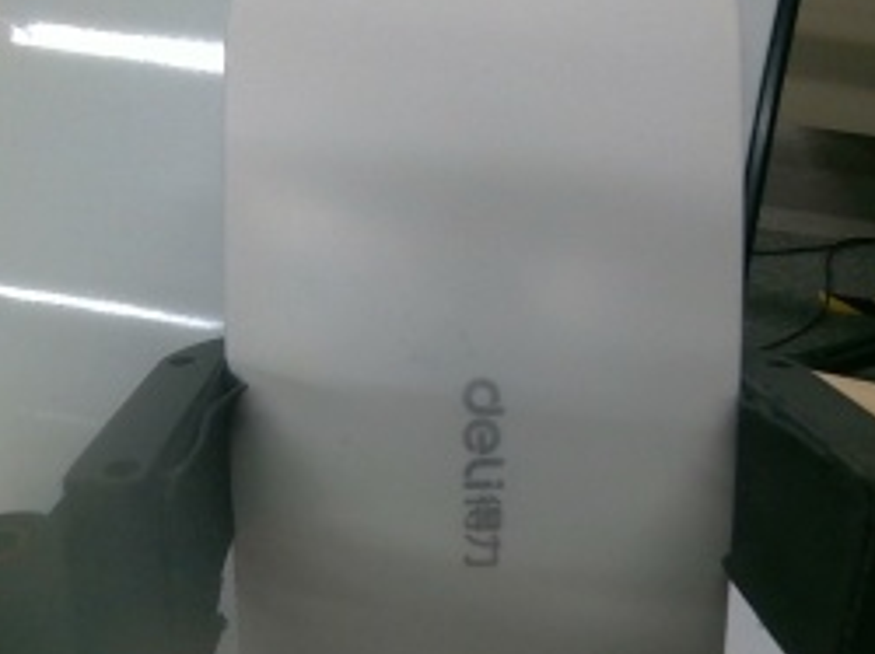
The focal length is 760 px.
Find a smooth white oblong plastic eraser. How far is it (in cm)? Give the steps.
Location: (488, 117)
Edge pixels: (229, 342), (736, 342)
Apparent span = 736 − 229 = 507 px
Actual span ≈ 5.9 cm
Distance from the camera = focal length × actual span ÷ apparent span = 760 × 5.9 ÷ 507 = 8.8 cm
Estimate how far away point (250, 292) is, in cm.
9.0
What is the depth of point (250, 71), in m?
0.089
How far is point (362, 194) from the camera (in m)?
0.088
